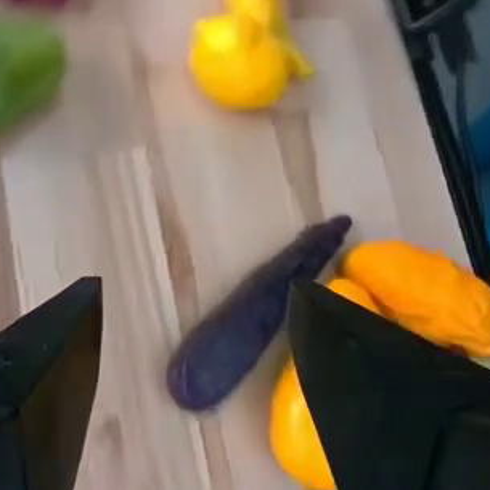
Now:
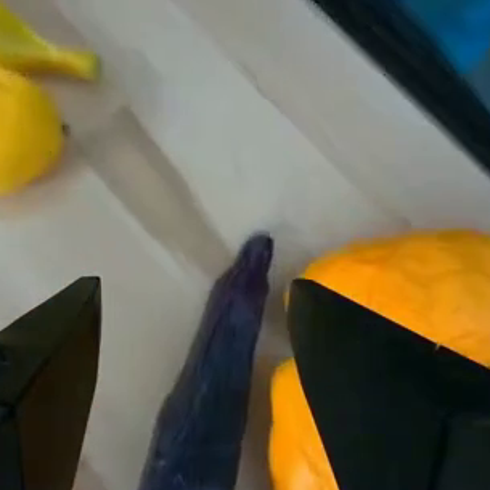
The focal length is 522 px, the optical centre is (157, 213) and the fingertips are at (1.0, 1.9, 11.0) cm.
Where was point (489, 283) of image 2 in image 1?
[466, 293]
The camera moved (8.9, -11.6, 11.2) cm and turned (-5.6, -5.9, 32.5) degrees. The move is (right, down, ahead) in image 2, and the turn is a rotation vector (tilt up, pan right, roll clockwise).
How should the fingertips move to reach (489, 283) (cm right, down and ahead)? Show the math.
Match in image 1: (466, 293)
Lens distortion: small
Without the rotation = (466, 293) rotated by (5.6, 5.9, -32.5) degrees = (523, 41)
Disparity in y = 41 - 283 = -242 px
Pixels from centre = 41 - 213 = -172 px
Depth = (focal length * move down - pixels from centre * move ahead) / disparity = (522 * (-11.6) - (-172) * 11.2) / (-242) = (-6055.2 - (-1926.4)) / (-242) = -4128.8 / (-242) = 17.1 cm
Right of the camera = (x - centre x) * depth / focal length = (489 - 157) * 17.1 / 522 = 10.9 cm
Down from the camera = (y - centre y) * depth / focal length = (283 - 213) * 17.1 / 522 = 2.3 cm
From the fingertips = (right, down, depth) - fingertips = (10.9, 2.3, 17.1) - (1.0, 1.9, 11.0) = (9.9, 0.4, 6.1) cm
Between the fingers? no
